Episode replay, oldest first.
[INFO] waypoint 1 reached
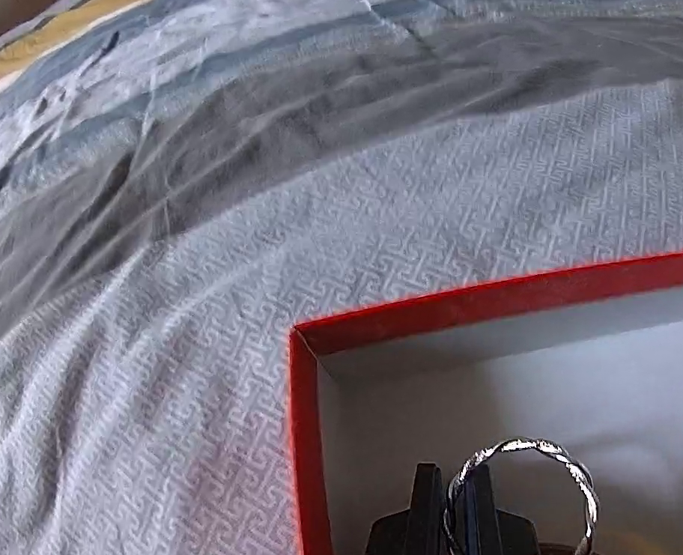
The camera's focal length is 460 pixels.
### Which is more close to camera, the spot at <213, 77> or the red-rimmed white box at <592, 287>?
red-rimmed white box at <592, 287>

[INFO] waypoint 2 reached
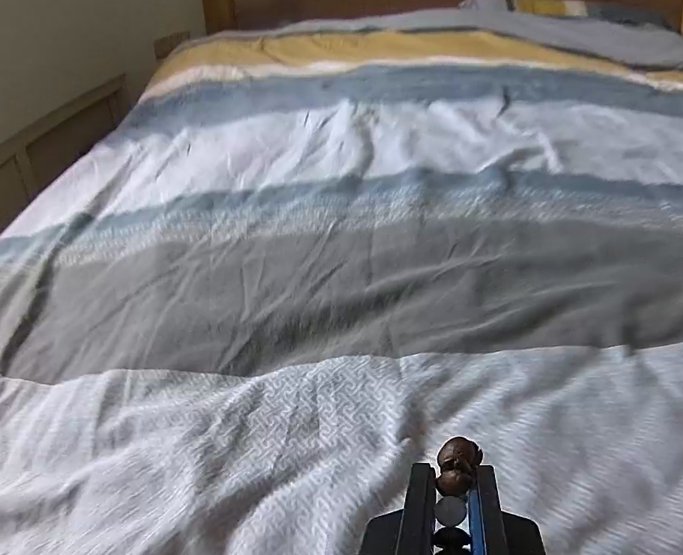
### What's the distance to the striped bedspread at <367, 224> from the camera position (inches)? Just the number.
15.2

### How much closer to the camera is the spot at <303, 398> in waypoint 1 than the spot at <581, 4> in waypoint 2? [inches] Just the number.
44.1

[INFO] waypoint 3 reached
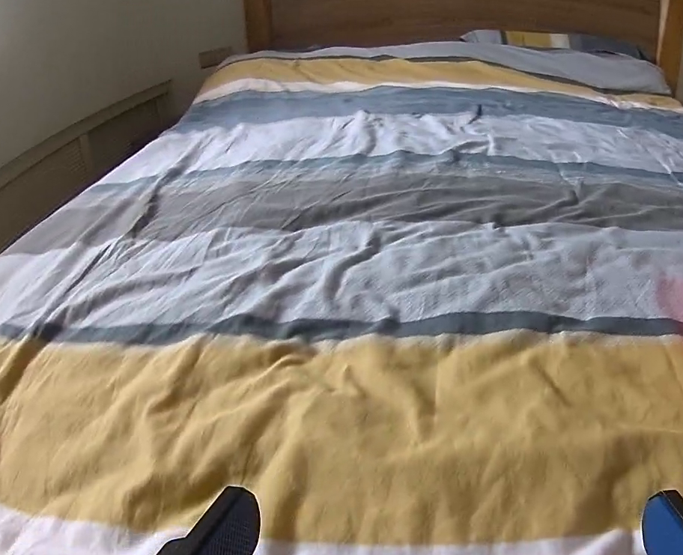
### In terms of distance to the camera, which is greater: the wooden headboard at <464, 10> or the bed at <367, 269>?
wooden headboard

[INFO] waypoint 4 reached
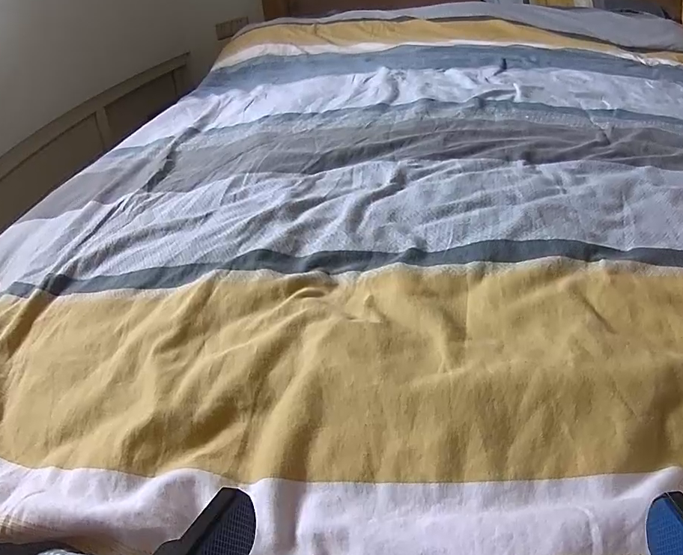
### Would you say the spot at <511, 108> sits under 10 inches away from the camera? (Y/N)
N

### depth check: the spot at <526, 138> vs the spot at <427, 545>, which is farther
spot at <526, 138>

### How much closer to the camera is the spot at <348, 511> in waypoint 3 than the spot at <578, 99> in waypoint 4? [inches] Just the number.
17.4

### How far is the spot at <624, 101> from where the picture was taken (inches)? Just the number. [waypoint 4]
26.2

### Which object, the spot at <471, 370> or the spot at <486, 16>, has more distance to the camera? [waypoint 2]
spot at <486, 16>

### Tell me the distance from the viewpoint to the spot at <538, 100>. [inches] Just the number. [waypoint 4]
26.5

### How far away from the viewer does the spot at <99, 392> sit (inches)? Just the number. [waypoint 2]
10.8

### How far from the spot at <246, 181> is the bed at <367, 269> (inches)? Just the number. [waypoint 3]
14.0

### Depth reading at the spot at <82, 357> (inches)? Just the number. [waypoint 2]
12.2

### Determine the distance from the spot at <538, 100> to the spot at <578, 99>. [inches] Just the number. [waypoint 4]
3.1

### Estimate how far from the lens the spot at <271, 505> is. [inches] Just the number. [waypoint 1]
4.9

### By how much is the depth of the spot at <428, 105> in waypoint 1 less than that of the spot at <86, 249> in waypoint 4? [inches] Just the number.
9.5

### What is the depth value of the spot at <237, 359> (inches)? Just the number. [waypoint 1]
6.3

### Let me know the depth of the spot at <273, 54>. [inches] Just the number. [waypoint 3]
62.9

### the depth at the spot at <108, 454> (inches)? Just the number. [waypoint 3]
11.8

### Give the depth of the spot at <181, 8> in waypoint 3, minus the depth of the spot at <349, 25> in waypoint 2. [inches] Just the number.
25.1

